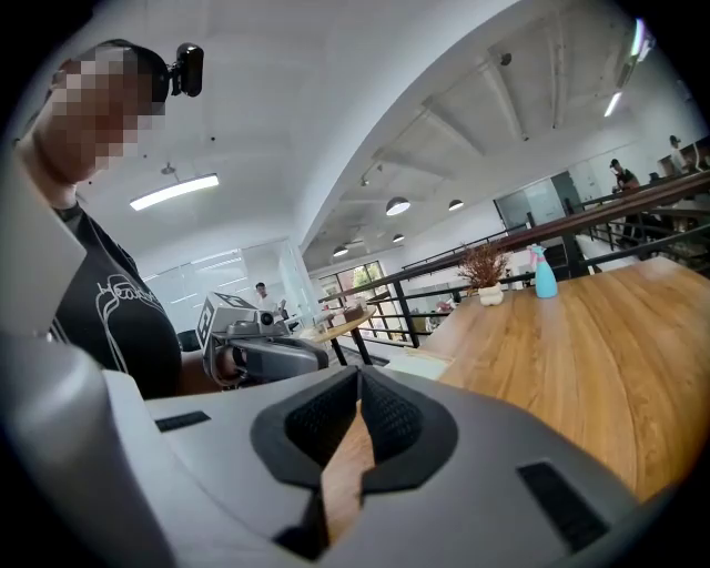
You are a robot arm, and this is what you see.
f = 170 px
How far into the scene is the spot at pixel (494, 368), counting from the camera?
0.30 m.
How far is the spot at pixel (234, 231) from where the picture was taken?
2.75 m.
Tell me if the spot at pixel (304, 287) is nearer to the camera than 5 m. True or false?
True.
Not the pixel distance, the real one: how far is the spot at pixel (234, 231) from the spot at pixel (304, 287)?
1.79 m.
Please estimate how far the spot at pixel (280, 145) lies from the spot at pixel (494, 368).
3.60 m.
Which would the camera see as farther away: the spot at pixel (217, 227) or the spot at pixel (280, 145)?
The spot at pixel (217, 227).
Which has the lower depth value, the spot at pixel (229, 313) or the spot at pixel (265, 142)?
The spot at pixel (229, 313).
